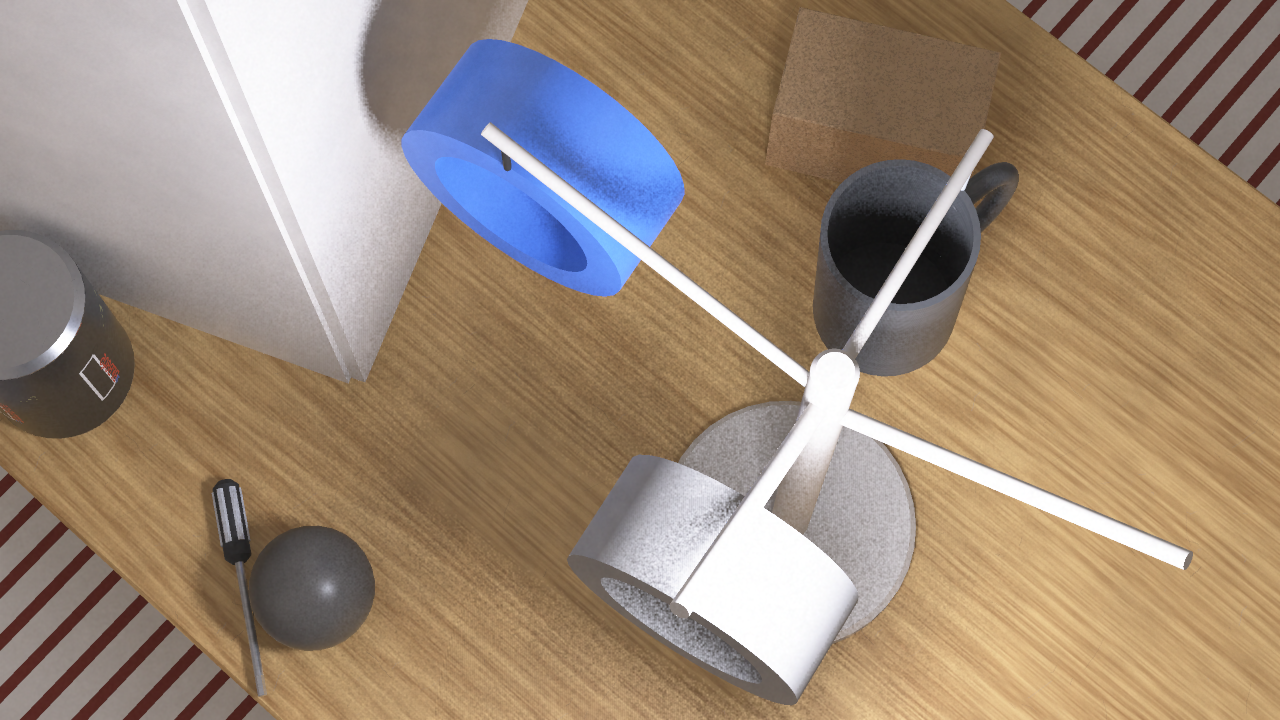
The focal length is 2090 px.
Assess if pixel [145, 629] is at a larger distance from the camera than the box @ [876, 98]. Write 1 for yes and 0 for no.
1
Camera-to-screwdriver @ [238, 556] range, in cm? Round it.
Approximately 103 cm.
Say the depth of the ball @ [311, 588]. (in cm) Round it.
Approximately 98 cm.
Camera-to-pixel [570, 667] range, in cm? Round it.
Approximately 103 cm.
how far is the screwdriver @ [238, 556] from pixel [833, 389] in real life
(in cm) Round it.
Approximately 37 cm.
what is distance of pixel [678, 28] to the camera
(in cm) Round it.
Approximately 114 cm.
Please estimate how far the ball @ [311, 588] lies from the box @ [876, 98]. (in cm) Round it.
Approximately 37 cm.
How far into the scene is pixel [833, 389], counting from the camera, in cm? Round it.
Approximately 80 cm.
